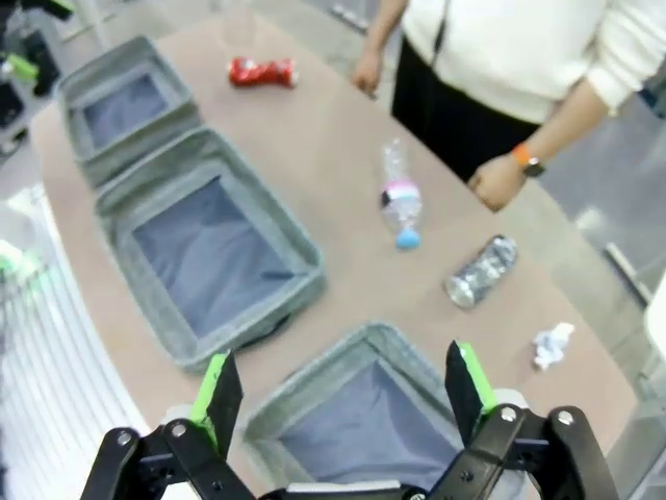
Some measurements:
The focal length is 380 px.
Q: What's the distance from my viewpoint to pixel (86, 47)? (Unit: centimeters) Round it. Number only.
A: 196
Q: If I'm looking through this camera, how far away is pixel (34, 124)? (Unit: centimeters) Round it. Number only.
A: 62
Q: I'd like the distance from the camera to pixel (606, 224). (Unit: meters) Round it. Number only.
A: 1.73
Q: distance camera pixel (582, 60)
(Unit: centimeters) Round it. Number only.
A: 44
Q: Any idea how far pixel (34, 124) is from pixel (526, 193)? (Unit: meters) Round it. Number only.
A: 2.05
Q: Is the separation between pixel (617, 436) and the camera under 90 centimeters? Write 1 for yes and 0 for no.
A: 1
